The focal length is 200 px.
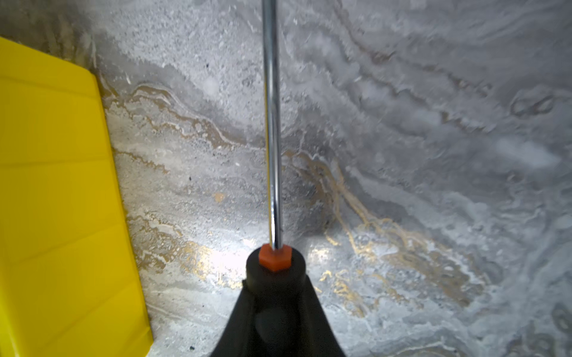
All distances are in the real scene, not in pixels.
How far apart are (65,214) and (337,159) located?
6.83 inches

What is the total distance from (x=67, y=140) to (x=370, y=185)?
198 millimetres

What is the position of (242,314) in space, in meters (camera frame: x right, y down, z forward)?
(-0.013, 0.046, 0.069)

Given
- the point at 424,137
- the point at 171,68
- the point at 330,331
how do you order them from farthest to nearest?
the point at 171,68 → the point at 424,137 → the point at 330,331

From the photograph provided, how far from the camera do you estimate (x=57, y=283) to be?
0.115 m

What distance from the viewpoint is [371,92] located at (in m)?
0.126

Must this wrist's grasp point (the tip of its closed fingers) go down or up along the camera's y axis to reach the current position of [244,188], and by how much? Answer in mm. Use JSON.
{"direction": "up", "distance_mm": 40}

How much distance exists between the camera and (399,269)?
0.445 ft

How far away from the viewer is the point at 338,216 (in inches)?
5.44

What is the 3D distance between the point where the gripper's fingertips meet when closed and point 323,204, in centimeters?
6.3

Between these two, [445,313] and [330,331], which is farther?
[445,313]

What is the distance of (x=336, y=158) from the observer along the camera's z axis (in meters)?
0.134

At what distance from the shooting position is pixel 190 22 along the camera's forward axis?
0.138 meters

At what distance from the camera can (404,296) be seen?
0.450 feet

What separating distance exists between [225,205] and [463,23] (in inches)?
7.14

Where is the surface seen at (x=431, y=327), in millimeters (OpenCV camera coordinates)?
(105, 99, 137)

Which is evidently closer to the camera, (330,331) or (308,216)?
(330,331)

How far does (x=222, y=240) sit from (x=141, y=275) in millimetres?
82

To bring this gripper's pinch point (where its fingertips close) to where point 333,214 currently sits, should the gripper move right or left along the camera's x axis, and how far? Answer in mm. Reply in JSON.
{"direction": "right", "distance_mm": 39}

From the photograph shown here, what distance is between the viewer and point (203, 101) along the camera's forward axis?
5.64 inches

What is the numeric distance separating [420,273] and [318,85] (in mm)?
135

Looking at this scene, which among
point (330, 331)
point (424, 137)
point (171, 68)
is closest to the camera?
point (330, 331)

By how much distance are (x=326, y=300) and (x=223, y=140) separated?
0.132m

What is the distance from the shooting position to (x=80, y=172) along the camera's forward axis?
5.26 inches

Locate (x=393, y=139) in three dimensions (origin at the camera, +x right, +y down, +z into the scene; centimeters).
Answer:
(7.3, -2.0, 12.7)

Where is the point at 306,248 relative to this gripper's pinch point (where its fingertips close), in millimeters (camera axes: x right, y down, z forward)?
(21, 0, 50)
